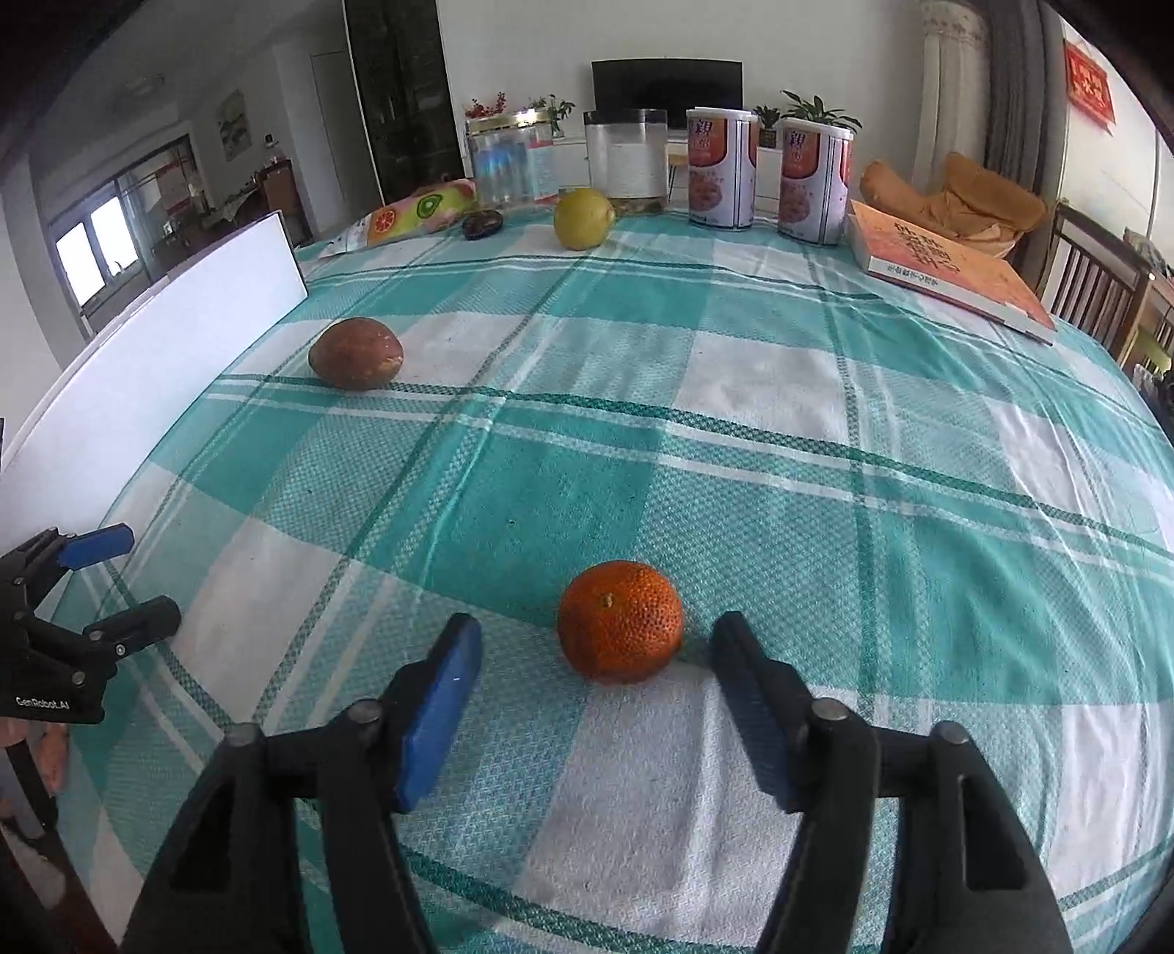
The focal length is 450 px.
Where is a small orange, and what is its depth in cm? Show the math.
Pixel: (621, 617)
Edge pixels: (556, 621), (683, 621)
Size in the image = 683 − 556 = 127 px
Actual size ≈ 3.1 cm
Depth = focal length × actual size ÷ size in the image = 450 × 3.1 ÷ 127 = 11.0 cm
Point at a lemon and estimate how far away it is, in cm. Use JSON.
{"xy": [585, 216], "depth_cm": 29.1}
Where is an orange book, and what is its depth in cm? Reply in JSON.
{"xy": [894, 249], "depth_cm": 26.8}
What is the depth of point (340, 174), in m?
2.90
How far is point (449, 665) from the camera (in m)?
0.09
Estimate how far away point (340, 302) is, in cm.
31.7
